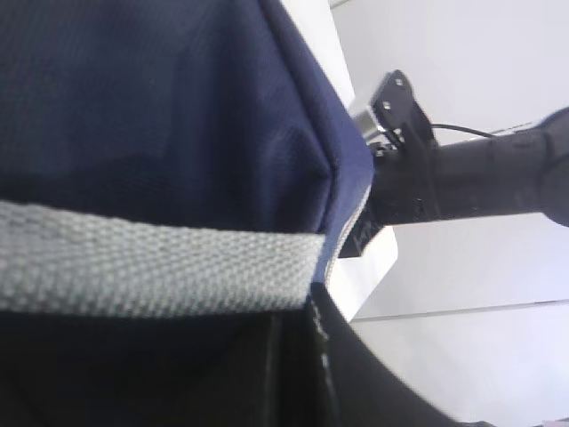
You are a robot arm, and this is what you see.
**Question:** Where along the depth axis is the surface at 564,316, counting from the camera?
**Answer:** Approx. 92.9 centimeters

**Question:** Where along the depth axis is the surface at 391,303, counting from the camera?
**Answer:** Approx. 108.2 centimeters

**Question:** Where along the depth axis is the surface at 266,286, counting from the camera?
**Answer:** Approx. 9.5 centimeters

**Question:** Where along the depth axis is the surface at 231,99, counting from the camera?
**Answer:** Approx. 11.3 centimeters

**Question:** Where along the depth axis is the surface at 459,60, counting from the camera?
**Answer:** Approx. 90.5 centimeters

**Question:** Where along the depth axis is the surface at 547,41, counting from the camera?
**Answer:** Approx. 82.8 centimeters

